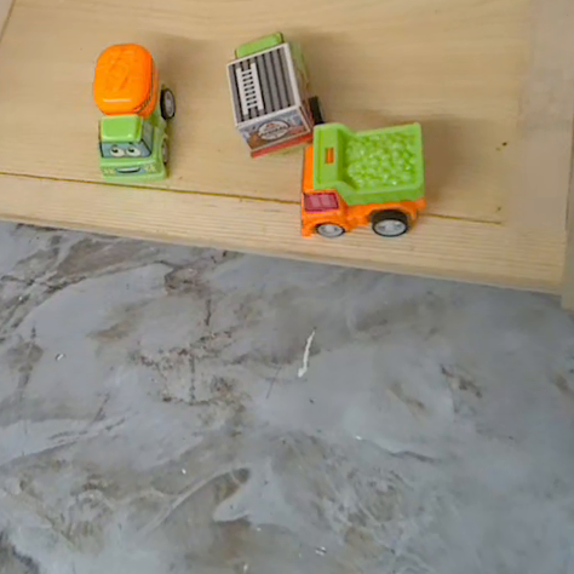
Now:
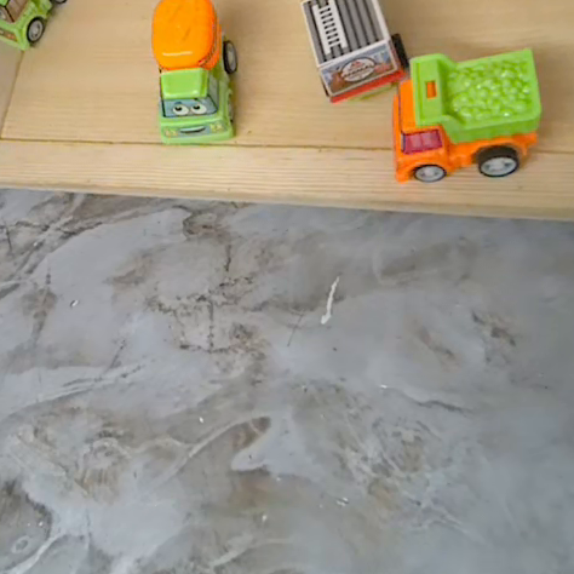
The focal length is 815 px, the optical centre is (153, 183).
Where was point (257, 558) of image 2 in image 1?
out of view
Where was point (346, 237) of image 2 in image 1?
[321, 293]
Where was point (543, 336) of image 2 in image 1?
[507, 388]
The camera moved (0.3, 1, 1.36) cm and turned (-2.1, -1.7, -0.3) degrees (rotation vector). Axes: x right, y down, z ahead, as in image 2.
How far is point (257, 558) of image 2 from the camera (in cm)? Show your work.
Same point in image 1: out of view, so can't triangulate
Estimated depth ≈ 28.2 cm
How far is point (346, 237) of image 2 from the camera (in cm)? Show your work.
Same point in image 1: (321, 293)
Lens distortion: small, but non-square pixels can throw off triangulation
Estimated depth ≈ 31.3 cm
